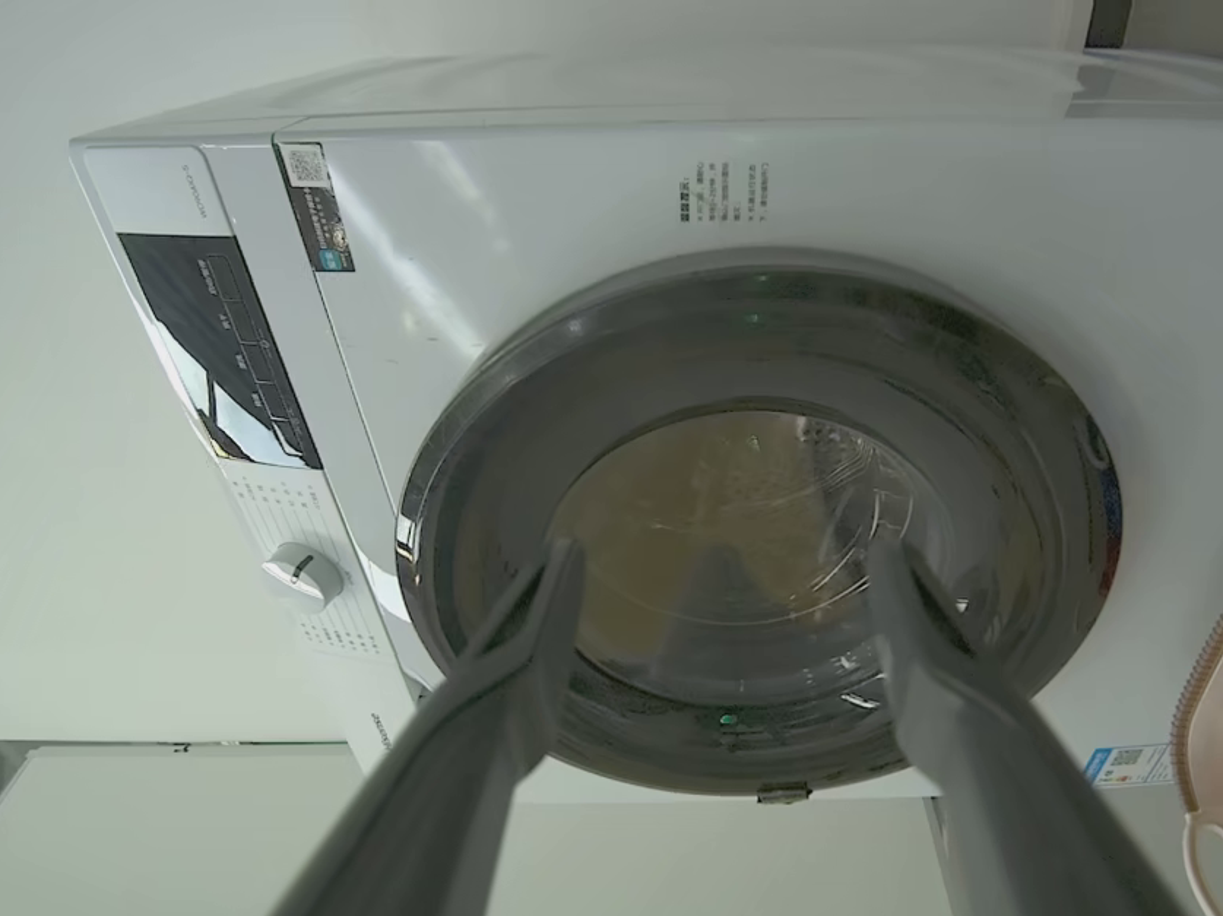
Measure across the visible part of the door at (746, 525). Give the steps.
Physical size ≈ 46.0 cm
Edges: (396, 525), (1119, 525)
Apparent size = 1119 − 396 = 723 px
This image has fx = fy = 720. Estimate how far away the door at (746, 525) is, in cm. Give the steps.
Depth = focal length × physical size / apparent size = 720 × 46.0 / 723 = 45.8 cm
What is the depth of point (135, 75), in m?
0.815
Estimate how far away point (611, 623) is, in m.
0.594
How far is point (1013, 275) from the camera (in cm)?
40.8
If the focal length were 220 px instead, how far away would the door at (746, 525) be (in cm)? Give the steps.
Depth = focal length × physical size / apparent size = 220 × 46.0 / 723 = 14.0 cm
